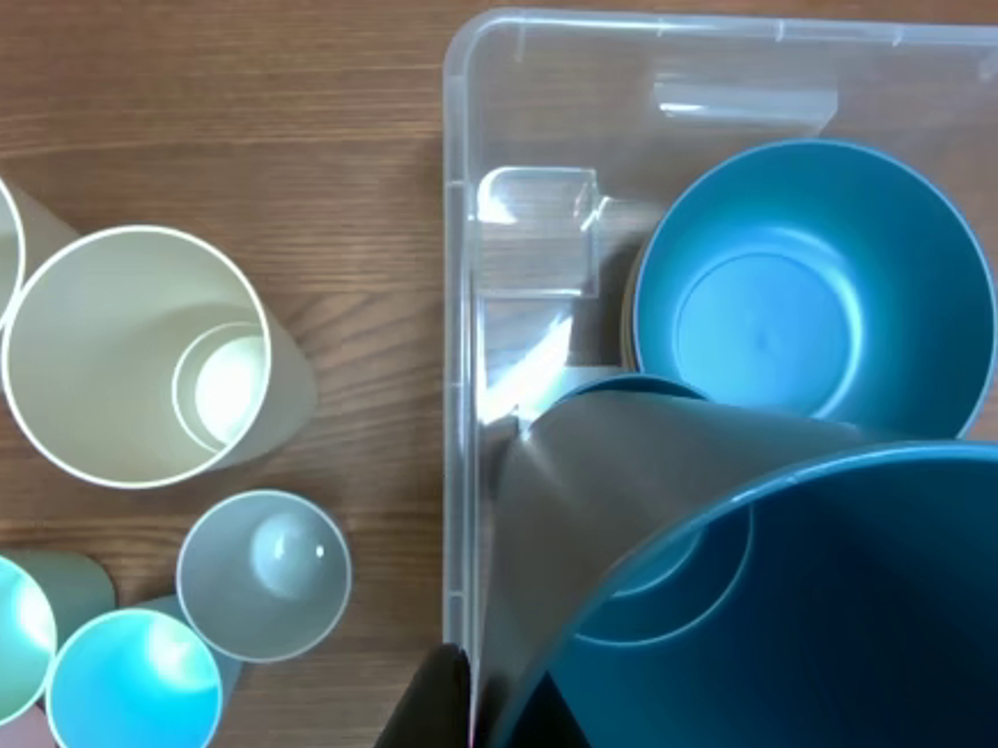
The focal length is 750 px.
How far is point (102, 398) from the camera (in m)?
0.30
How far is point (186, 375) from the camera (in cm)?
39.9
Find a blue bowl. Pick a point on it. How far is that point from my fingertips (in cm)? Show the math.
Where the fingertips would meet: pixel (485, 679), depth ≈ 9.5 cm
Blue bowl: pixel (813, 297), depth ≈ 39.6 cm
Forward = object depth − fingertip depth = 39.6 − 9.5 = 30.1 cm
Right of the fingertips ≈ 17.2 cm
Down from the fingertips ≈ -9.7 cm
Total distance = √(forward² + right² + down²) = √(30.1² + 17.2² + (-9.7)²) = 36.0 cm
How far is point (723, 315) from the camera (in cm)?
39.2
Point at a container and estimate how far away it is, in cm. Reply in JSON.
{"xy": [604, 104], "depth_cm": 35.5}
